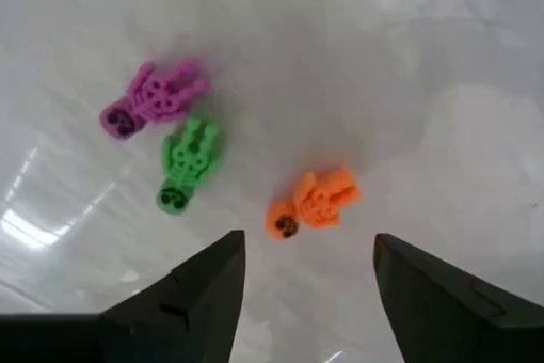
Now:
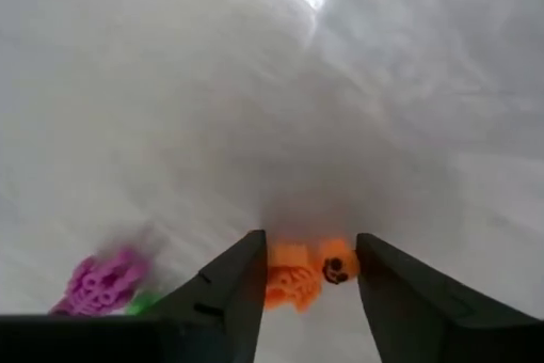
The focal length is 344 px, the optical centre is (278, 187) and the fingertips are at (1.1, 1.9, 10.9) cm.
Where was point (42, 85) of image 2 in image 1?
out of view
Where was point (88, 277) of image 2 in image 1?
[152, 79]
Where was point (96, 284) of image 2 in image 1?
[160, 88]
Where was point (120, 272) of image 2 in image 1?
[187, 80]
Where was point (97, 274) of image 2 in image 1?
[163, 78]
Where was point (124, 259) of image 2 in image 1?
[190, 69]
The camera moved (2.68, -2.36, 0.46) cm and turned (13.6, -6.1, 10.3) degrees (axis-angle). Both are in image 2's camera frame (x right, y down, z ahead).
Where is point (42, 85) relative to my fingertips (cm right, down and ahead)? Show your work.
Match in image 1: out of view, so can't triangulate
Depth ≈ 11.4 cm
Right of the camera = (x − centre x) × depth ÷ focal length = (42 − 278) × 11.4 ÷ 344 = -7.8 cm
Down from the camera = (y − centre y) × depth ÷ focal length = (85 − 187) × 11.4 ÷ 344 = -3.4 cm
From the fingertips = (right, down, depth) − fingertips = (-7.8, -3.4, 11.4) − (1.1, 1.9, 10.9) = (-8.9, -5.3, 0.5) cm
Between the fingers? no
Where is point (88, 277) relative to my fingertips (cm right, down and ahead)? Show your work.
Match in image 1: (152, 79)
Lens distortion: small
Corrected for the turn = (152, 79) rotated by (-13.6, 6.1, -10.3) degrees = (187, 185)
Shift in x = 187 − 88 = 99 px
Pixels from centre = 187 − 278 = -91 px
Depth = (focal length × move right − pixels from centre × move ahead) ÷ shift = (344 × 2.68 − (-91) × 0.46) ÷ 99 = (921.92 − (-41.86)) ÷ 99 = 963.78 ÷ 99 = 9.7 cm
Right of the camera = (x − centre x) × depth ÷ focal length = (88 − 278) × 9.7 ÷ 344 = -5.4 cm
Down from the camera = (y − centre y) × depth ÷ focal length = (277 − 187) × 9.7 ÷ 344 = 2.5 cm
From the fingertips = (right, down, depth) − fingertips = (-5.4, 2.5, 9.7) − (1.1, 1.9, 10.9) = (-6.5, 0.6, -1.2) cm
Between the fingers? no
